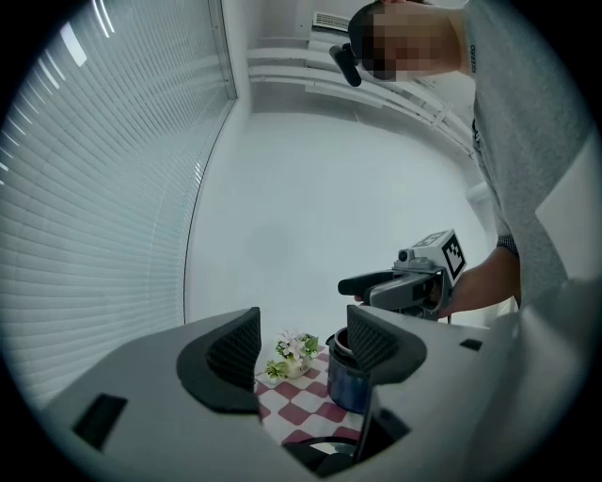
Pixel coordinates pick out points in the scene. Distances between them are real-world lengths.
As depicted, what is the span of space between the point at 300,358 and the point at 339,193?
0.938 meters

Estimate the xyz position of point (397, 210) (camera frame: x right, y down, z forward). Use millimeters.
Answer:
(728, -218, 959)

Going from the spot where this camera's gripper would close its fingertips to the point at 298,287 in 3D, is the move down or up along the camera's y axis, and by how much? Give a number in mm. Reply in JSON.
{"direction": "down", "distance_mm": 223}

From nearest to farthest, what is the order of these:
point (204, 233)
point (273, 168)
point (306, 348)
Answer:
point (306, 348) < point (204, 233) < point (273, 168)

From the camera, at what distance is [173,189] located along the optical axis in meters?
0.390

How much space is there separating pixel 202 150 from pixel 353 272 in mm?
1043

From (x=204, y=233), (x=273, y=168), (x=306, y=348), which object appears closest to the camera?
(x=306, y=348)

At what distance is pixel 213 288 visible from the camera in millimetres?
673

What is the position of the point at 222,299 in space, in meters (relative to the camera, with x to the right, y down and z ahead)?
(-0.458, 0.351, 0.713)

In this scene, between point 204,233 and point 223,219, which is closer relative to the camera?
point 204,233

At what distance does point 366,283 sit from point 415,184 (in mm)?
1380

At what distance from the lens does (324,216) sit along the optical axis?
2.890 feet

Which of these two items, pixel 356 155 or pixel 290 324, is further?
pixel 356 155

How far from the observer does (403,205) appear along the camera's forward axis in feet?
3.204

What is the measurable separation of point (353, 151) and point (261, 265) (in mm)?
1130

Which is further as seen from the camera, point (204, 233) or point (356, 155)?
point (356, 155)

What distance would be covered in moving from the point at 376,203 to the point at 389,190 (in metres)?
0.205

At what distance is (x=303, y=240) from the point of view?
0.836 meters

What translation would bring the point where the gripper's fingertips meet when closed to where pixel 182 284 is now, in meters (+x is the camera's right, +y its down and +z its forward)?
(-0.479, 0.127, 0.332)

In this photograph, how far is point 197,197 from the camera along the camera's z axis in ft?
1.746

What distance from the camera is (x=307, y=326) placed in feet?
2.405

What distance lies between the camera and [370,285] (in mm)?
216

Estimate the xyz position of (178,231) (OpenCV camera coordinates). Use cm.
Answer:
(-46.8, -2.9, 43.4)

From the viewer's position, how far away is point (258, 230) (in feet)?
2.693

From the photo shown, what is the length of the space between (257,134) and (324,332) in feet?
4.979

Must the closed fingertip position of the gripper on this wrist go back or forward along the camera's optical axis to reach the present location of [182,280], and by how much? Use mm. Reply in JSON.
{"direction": "forward", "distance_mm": 341}

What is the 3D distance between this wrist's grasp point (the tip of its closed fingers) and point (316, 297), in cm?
72.4
